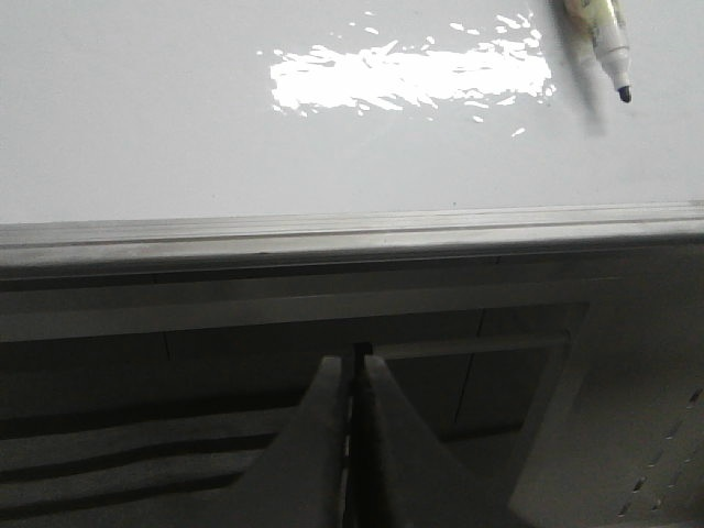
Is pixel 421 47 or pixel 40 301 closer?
pixel 40 301

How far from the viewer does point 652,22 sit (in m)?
0.294

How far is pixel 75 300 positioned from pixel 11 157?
0.214 ft

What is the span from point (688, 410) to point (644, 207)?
29.8cm

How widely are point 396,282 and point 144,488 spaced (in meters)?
0.253

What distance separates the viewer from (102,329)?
0.268 metres

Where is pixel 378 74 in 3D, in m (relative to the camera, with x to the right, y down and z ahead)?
(0.013, -0.081, 0.261)

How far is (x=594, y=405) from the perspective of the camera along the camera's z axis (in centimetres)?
43.6

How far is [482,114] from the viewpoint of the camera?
0.875 ft

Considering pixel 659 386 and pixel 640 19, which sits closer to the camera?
pixel 640 19

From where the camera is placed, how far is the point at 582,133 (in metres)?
0.274

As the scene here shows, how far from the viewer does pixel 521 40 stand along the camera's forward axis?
278mm

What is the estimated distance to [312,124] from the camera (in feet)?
0.823

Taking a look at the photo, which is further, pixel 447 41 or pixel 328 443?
pixel 447 41

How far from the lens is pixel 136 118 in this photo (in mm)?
238

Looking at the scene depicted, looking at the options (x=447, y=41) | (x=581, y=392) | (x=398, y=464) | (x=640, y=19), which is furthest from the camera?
(x=581, y=392)

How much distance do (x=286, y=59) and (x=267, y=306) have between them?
0.120 m

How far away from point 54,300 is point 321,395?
19.1 centimetres

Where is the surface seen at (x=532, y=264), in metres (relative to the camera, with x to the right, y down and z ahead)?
(0.091, 0.011, 0.276)

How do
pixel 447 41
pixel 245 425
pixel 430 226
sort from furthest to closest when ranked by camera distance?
1. pixel 245 425
2. pixel 447 41
3. pixel 430 226

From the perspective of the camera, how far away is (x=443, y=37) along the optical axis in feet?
0.890

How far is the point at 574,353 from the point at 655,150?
162 mm

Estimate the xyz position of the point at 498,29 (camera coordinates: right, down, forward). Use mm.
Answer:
(74, -108, 277)
